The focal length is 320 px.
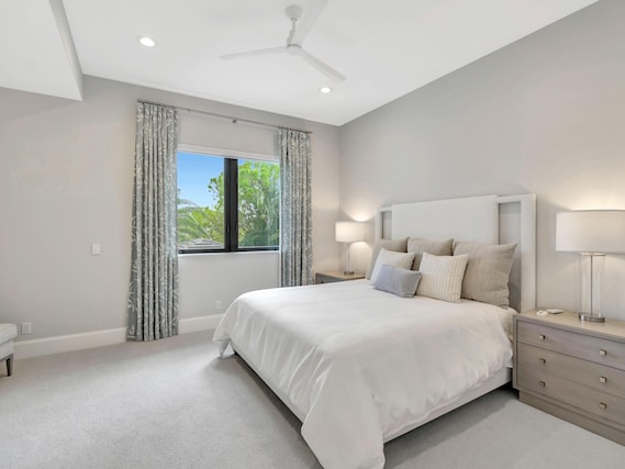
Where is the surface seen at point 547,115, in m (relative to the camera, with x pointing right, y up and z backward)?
(1.91, 0.96, -2.56)

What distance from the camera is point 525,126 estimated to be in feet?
8.86

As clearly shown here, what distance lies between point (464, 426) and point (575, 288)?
4.50ft

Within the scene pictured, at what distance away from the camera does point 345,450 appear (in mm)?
1486

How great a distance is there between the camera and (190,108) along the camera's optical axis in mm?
3886

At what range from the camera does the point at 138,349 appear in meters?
3.36

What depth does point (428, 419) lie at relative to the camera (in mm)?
1942

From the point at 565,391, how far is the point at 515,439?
522 mm

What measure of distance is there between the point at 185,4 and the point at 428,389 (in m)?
3.07

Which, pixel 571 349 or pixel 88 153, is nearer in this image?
pixel 571 349

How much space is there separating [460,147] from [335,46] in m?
1.58

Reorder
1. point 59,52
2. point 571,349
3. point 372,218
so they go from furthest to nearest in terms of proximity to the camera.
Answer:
1. point 372,218
2. point 59,52
3. point 571,349

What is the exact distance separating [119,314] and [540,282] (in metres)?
4.18

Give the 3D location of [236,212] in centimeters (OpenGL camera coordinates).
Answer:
(-102, 29, -430)

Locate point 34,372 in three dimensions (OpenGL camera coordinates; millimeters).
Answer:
(-2432, -1213, -2824)

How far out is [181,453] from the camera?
1.82 metres

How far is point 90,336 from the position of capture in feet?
11.2

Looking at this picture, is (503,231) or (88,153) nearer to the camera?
(503,231)

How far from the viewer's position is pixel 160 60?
3.10m

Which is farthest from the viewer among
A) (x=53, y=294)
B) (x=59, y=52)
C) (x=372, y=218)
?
(x=372, y=218)

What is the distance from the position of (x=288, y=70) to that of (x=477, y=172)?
2163 millimetres

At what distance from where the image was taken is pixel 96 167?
344 centimetres

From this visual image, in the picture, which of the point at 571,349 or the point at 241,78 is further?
the point at 241,78
